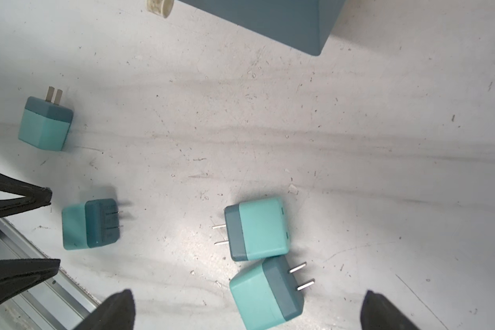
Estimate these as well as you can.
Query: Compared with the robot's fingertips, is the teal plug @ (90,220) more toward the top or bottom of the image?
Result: top
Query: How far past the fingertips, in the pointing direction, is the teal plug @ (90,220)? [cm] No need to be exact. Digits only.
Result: 13
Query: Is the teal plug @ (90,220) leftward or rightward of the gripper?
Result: left
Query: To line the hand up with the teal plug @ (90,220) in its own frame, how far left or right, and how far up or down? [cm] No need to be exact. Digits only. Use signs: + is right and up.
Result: [-15, -7]
